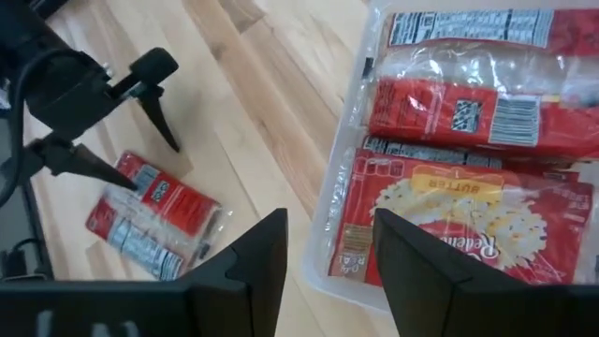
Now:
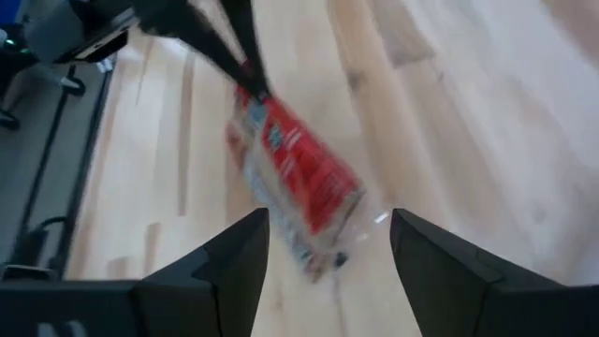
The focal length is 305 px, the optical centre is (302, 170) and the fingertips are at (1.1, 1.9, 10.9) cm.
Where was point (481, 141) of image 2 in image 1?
[304, 67]
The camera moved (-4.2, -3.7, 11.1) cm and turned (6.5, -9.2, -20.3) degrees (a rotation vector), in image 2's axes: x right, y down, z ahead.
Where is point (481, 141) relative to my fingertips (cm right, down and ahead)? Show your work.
Match in image 1: (304, 67)
Lens distortion: small
Without the rotation = (304, 67) rotated by (-6.5, 9.2, 20.3) degrees = (381, 117)
Shift in x = 381 - 481 = -100 px
Pixels from centre = 381 - 302 = 79 px
Depth = (focal length * move right - pixels from centre * move ahead) / shift = (305 * (-4.2) - 79 * 11.1) / (-100) = (-1281 - 876.9) / (-100) = -2157.9 / (-100) = 21.6 cm
Right of the camera = (x - centre x) * depth / focal length = (481 - 302) * 21.6 / 305 = 12.7 cm
Down from the camera = (y - centre y) * depth / focal length = (141 - 170) * 21.6 / 305 = -2.1 cm
From the fingertips = (right, down, depth) - fingertips = (12.7, -2.1, 21.6) - (1.1, 1.9, 10.9) = (11.6, -4.0, 10.7) cm
Between the fingers? no
